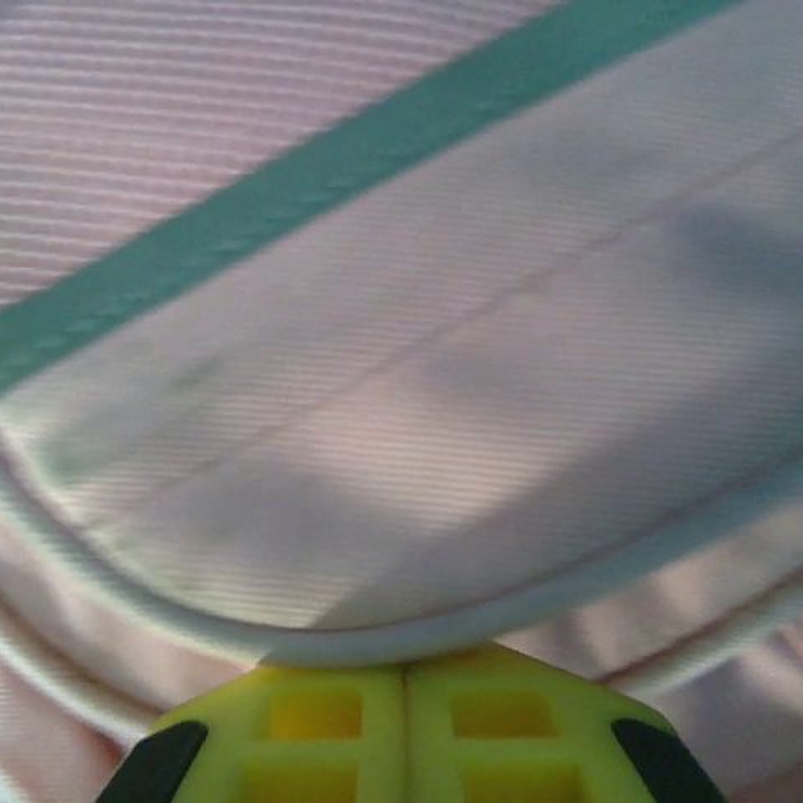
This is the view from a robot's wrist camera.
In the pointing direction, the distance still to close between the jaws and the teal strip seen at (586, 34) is 0.017 m.
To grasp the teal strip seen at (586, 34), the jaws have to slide right.
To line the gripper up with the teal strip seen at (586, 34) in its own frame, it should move 0.020 m right and 0.078 m up.
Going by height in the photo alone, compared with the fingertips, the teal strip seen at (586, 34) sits higher.
